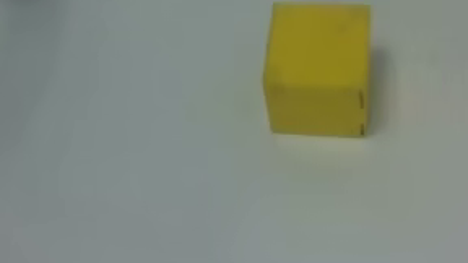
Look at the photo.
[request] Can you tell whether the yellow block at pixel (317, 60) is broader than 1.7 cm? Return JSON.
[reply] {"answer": true}
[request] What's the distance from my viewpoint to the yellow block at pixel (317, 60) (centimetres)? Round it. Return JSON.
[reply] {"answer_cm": 38}
